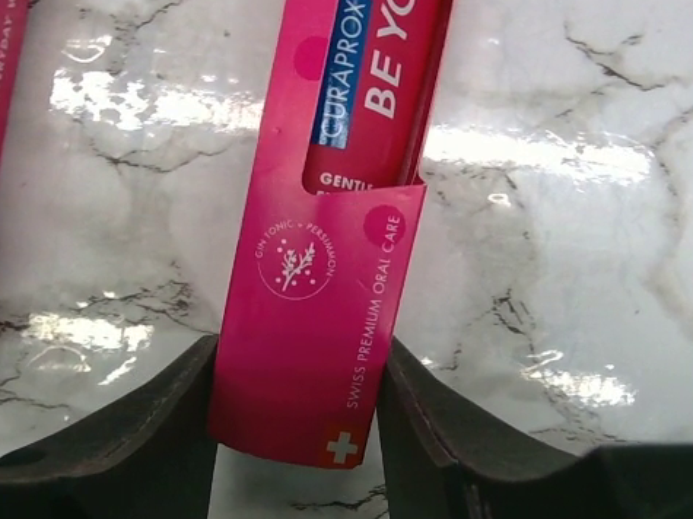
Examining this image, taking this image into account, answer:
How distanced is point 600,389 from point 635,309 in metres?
0.024

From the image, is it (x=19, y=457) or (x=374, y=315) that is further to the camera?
(x=374, y=315)

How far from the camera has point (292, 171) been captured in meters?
0.113

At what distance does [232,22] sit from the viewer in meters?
0.145

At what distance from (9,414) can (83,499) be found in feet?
0.363

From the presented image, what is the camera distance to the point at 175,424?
95mm

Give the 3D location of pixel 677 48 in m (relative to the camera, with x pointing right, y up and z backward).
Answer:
(0.087, 0.055, -0.154)

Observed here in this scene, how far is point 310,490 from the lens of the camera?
0.157 metres

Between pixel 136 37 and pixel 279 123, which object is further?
pixel 136 37

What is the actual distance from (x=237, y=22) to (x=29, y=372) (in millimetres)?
107

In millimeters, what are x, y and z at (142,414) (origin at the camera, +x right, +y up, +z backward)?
(-34, -26, -92)

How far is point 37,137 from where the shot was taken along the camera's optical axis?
0.144 metres

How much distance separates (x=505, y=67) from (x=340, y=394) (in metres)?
0.094

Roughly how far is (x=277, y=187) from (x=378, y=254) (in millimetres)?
24

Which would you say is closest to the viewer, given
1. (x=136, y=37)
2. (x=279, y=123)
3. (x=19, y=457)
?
(x=19, y=457)

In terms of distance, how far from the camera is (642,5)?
15.3cm

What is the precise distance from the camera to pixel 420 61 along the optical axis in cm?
12.4

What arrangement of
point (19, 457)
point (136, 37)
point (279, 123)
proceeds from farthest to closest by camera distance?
point (136, 37), point (279, 123), point (19, 457)

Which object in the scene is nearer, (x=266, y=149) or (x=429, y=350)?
(x=266, y=149)

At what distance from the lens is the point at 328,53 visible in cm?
11.2

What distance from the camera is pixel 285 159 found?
11.3 cm

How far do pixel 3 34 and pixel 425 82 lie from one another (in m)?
0.098

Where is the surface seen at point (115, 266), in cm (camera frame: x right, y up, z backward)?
(-6.1, -0.2, -14.8)
